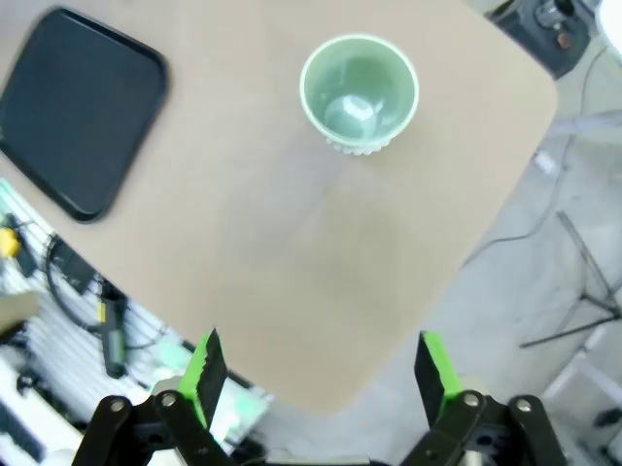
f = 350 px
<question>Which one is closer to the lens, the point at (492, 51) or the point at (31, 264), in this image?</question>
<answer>the point at (492, 51)</answer>
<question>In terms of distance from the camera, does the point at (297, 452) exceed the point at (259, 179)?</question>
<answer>yep</answer>
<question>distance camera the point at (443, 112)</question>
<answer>15 inches</answer>
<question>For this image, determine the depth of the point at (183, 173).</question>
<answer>17 inches</answer>
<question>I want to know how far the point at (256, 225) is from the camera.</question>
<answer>17 inches</answer>
